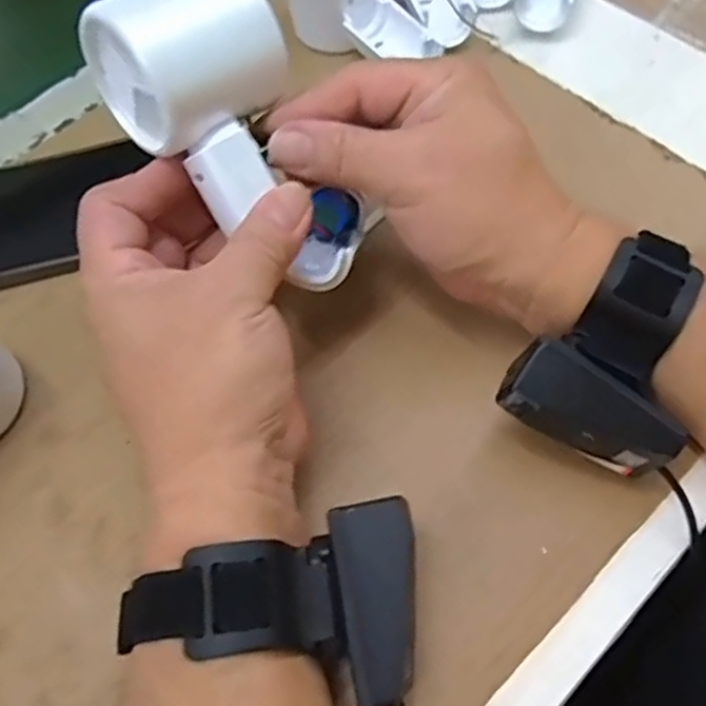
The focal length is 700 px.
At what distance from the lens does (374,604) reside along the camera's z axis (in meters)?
0.247

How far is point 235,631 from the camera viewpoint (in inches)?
8.71

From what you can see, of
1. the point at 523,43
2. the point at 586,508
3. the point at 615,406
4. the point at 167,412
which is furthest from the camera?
the point at 523,43

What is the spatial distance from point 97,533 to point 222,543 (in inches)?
4.12

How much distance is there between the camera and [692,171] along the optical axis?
0.373 meters

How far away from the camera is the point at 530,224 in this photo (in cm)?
27.4

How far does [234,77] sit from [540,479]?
0.208 m

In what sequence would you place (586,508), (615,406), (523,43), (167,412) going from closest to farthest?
1. (167,412)
2. (615,406)
3. (586,508)
4. (523,43)

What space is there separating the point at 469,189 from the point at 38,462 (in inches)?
8.98

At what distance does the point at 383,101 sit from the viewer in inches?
11.27

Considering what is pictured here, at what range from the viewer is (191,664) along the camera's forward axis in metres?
0.219

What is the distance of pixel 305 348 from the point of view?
0.343 meters

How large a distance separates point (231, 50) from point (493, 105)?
10.2 centimetres

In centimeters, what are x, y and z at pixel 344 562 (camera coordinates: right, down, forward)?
(-0.3, 7.4, 24.6)

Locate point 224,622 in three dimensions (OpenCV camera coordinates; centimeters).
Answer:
(-4.0, 8.5, 22.2)

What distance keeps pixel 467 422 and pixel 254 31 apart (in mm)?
186

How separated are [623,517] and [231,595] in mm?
167

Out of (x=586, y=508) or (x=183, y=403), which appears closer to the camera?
(x=183, y=403)

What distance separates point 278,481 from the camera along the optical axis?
0.260 metres

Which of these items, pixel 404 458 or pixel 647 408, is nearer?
pixel 647 408

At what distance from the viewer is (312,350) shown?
0.344 meters

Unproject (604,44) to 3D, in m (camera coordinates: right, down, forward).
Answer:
(0.154, -0.189, 0.428)
